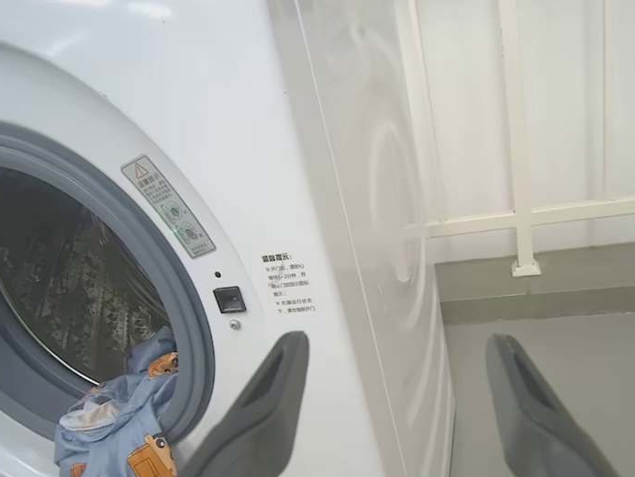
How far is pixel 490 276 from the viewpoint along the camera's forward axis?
3.951ft

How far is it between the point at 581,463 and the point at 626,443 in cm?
78.7

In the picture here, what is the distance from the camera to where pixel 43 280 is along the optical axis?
62.0 centimetres

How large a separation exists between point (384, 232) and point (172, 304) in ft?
0.67

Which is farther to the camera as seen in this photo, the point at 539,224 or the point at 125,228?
the point at 539,224

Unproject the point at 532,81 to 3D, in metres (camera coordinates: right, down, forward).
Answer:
(0.514, -0.376, 1.081)

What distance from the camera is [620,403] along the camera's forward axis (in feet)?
2.34

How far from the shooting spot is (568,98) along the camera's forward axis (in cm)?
106.0

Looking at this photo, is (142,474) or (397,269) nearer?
(142,474)

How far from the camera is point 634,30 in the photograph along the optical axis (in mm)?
976

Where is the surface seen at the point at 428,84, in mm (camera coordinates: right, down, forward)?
(278, -377, 1157)

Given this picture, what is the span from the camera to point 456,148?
1.18 m

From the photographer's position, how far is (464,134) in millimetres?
1163

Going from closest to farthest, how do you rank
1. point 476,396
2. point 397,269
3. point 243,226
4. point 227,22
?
point 227,22, point 243,226, point 397,269, point 476,396

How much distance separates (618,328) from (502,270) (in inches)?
13.91

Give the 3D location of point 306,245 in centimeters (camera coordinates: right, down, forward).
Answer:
(-0.7, 0.6, 31.2)

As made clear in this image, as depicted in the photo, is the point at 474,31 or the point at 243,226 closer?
the point at 243,226

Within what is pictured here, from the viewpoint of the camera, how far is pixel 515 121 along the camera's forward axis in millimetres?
1085

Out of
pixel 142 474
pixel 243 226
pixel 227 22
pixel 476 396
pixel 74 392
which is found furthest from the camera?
pixel 476 396

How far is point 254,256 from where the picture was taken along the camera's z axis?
1.074 feet

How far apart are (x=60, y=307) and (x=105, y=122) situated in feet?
1.23

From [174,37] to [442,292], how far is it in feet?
3.35

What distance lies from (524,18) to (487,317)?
70.9cm
